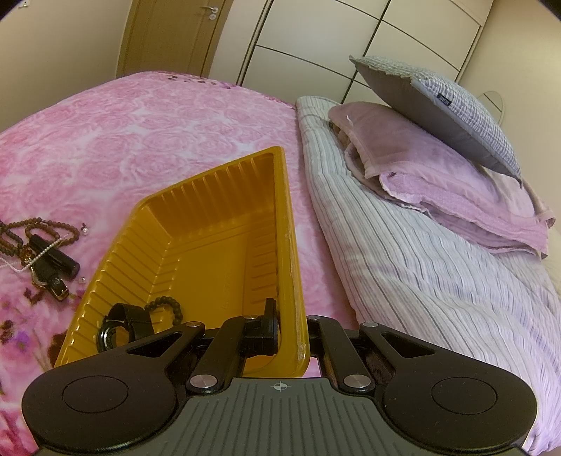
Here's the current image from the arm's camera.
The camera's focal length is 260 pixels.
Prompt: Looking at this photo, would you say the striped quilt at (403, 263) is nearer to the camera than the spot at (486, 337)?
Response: Nope

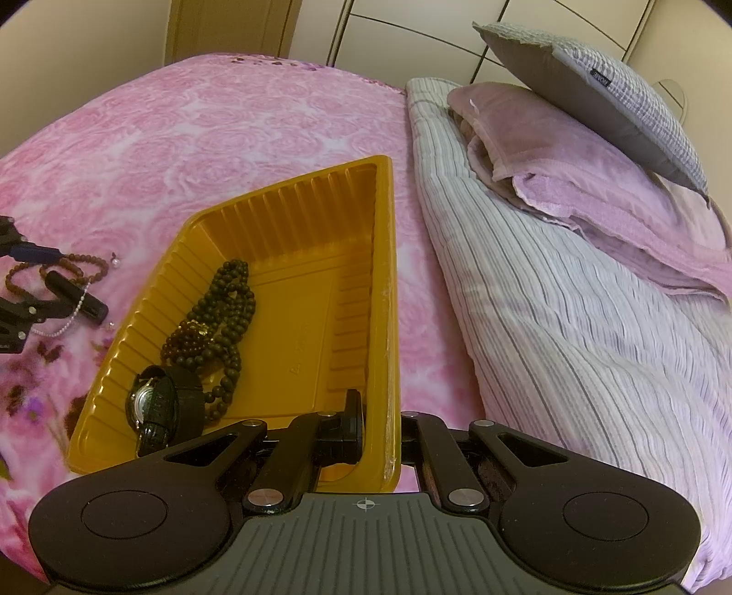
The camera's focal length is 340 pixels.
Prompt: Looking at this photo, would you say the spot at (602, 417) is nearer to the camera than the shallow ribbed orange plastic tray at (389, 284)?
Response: Nope

